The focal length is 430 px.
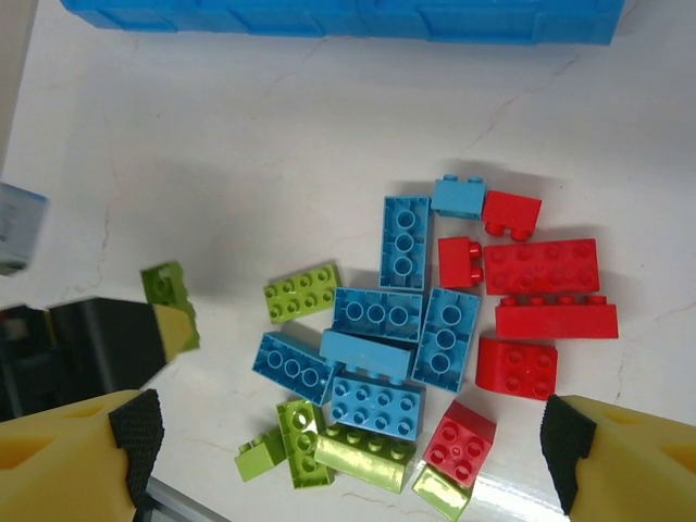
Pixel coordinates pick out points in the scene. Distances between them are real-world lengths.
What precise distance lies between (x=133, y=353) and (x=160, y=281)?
0.09 m

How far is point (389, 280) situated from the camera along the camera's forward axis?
0.30 m

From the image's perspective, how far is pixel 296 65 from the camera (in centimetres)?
36.1

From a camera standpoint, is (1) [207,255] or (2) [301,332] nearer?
(2) [301,332]

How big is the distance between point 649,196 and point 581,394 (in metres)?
0.13

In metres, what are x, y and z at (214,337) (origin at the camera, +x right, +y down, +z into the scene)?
(-0.115, 0.067, 0.374)

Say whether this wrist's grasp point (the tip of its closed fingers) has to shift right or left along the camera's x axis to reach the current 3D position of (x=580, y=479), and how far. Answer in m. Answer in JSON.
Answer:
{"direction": "right", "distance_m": 0.043}

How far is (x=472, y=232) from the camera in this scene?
0.963 ft

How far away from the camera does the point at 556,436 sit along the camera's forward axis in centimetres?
8.9

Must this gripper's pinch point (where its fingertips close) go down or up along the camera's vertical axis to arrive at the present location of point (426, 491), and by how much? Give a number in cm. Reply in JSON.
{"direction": "down", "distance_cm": 11.0}

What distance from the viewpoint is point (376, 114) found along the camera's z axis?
1.081ft

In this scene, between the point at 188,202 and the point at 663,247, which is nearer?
the point at 663,247

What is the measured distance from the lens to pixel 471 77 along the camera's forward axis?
0.996 feet

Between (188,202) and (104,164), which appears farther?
(104,164)

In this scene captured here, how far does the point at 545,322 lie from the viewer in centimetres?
24.7

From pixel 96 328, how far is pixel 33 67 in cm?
46.6

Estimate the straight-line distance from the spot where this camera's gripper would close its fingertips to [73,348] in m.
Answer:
0.18

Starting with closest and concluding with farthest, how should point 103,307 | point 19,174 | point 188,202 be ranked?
point 103,307 → point 188,202 → point 19,174

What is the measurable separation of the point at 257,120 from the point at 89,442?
1.118ft

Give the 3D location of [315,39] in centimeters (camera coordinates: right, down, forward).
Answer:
(-2.5, -18.5, 35.5)

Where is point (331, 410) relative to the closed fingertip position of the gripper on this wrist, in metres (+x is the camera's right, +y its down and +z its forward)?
(-0.012, 0.072, 0.209)

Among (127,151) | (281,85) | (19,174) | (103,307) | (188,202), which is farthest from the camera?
(19,174)

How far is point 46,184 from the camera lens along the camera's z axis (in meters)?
0.48

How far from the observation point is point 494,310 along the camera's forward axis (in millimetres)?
286

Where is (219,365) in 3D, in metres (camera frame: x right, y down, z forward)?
(-0.110, 0.091, 0.369)

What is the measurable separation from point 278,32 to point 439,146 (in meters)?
0.16

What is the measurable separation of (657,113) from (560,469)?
0.26 metres
